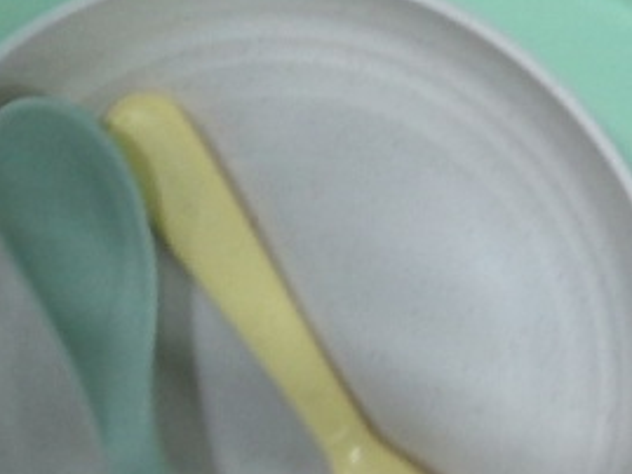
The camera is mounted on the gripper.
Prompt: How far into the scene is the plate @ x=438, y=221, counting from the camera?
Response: 22.8 cm

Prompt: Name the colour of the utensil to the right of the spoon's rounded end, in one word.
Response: Yellow

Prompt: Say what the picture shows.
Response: The picture shows a close-up of a pale grey plate with a grey-green spoon and a yellow utensil on it.

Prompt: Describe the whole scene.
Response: A round, pale grey plate with faint rings near its rim fills most of the slightly blurry view. On its left side are a grey-green spoon and a yellow utensil lying at a slant, with part of the yellow one out of frame. A light green surface shows in the upper corners.

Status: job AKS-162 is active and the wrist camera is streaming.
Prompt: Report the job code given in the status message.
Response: The job code is AKS-162.

